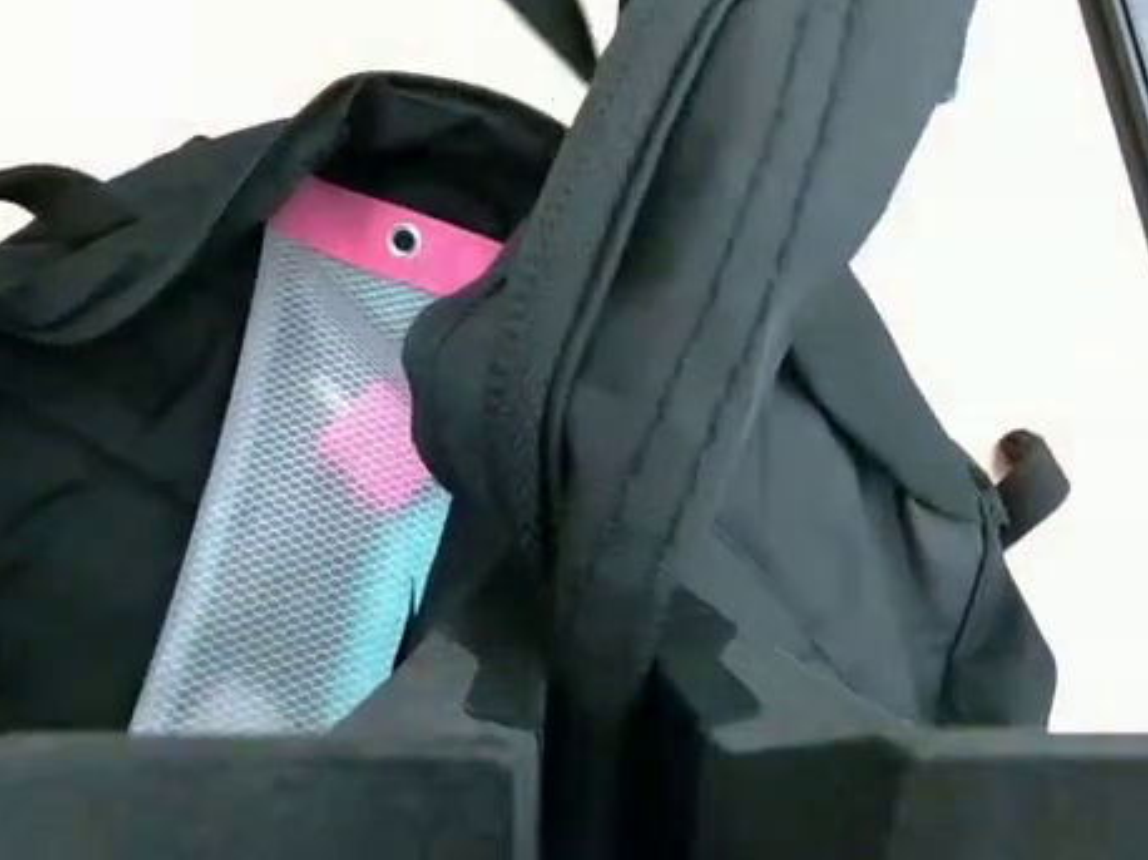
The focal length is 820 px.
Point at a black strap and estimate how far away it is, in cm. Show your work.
Position in the image: (1033, 487)
Edge pixels: (1033, 435), (1033, 527)
Size in pixels = 527 − 435 = 92 px
True size ≈ 5.4 cm
Depth = focal length × true size ÷ size in pixels = 820 × 5.4 ÷ 92 = 48.1 cm
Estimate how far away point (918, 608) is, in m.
0.381
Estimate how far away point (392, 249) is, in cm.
31.2
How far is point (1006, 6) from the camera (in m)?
0.555
